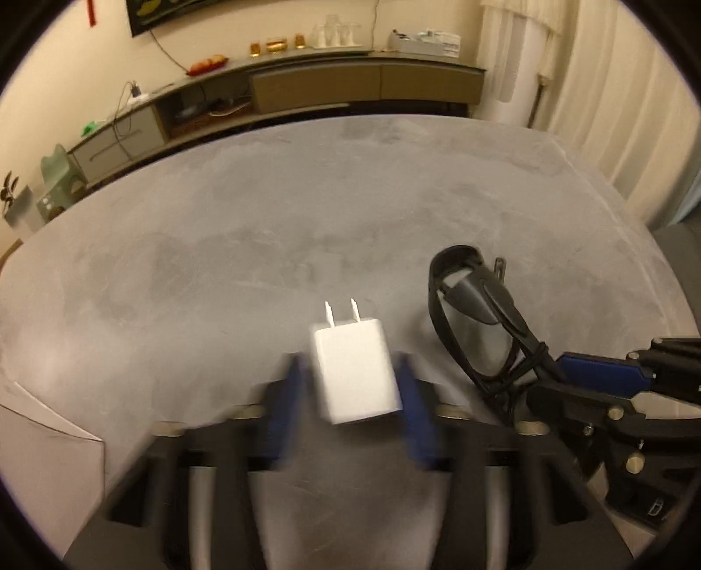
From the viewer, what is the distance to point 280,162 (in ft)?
0.77

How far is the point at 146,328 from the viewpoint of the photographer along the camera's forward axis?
0.14 metres

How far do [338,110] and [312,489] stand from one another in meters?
1.45

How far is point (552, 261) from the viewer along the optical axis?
163 mm

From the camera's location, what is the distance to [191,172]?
9.52 inches

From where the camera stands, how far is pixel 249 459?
0.06m

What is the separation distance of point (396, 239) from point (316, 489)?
0.15 meters

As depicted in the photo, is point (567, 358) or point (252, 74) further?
point (252, 74)

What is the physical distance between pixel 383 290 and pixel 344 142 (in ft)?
0.60

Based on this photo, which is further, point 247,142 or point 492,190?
point 247,142

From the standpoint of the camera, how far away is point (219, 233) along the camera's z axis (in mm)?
184

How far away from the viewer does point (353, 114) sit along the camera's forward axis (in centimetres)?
117.3

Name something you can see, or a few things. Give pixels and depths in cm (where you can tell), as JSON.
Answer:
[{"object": "grey table", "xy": [307, 211], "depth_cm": 19.2}, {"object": "glasses", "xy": [477, 298]}, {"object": "long sideboard", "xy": [316, 88], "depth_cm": 95.4}, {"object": "white plug charger", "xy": [355, 373], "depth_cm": 10.6}]

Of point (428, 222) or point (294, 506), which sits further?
point (428, 222)

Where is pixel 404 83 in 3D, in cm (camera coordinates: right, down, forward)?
(27.5, -98.6, 99.0)

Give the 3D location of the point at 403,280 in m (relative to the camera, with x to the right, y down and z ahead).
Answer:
(0.033, -0.006, 0.156)

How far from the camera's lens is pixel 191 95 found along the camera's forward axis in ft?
3.39
